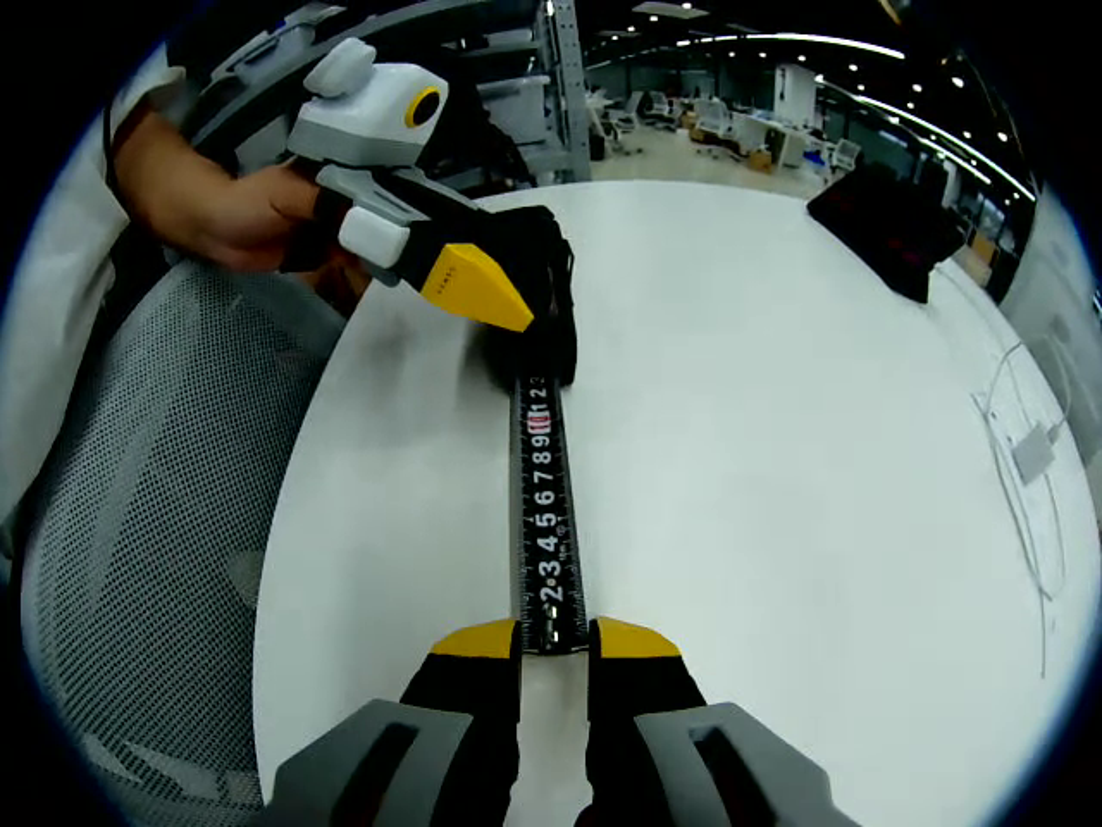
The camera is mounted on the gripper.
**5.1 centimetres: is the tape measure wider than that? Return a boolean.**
False

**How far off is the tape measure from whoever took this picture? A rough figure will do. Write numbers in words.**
Twelve centimetres

